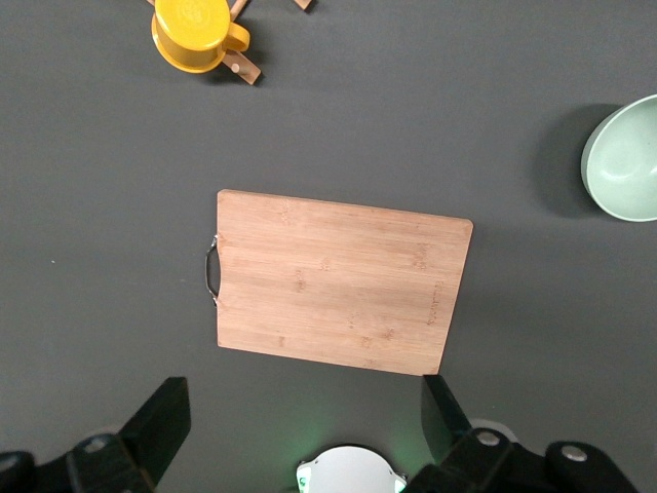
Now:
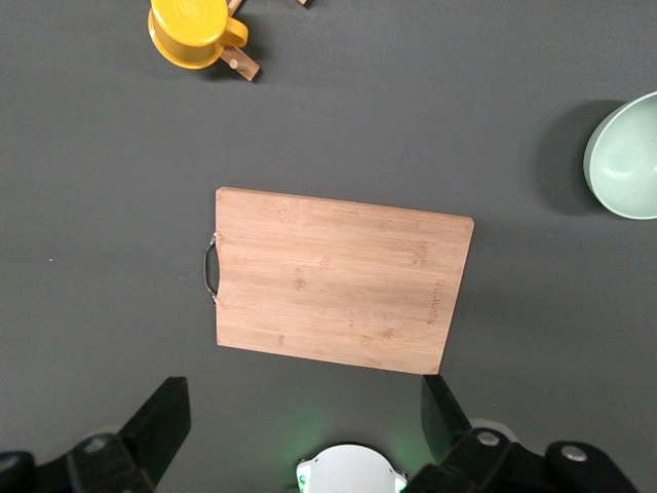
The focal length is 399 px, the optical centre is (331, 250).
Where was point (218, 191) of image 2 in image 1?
[219, 193]
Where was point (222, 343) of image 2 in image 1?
[222, 344]
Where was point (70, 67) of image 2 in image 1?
[74, 71]
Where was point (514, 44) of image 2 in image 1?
[512, 49]
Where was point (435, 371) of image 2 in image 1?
[435, 372]
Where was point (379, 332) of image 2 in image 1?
[379, 333]
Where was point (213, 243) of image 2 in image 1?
[214, 245]
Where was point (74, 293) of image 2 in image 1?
[76, 294]
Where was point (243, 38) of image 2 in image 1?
[245, 43]
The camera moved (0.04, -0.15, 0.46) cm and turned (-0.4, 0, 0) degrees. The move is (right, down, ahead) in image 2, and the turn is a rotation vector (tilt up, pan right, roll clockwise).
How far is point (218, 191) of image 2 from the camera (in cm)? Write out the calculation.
In image 1: (219, 193)
Lens distortion: small
With the camera's turn undone = (219, 193) rotated by (0.4, 0, 0) degrees = (219, 190)
Shift in x = 219 - 218 = 1 px, too small to triangulate
Depth by eye ≈ 51.6 cm
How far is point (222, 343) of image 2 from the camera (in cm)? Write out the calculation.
In image 1: (222, 344)
Lens distortion: small
With the camera's turn undone = (222, 344) rotated by (0.4, 0, 0) degrees = (222, 341)
Shift in y = 341 - 343 = -2 px, too small to triangulate
Depth by eye ≈ 59.5 cm
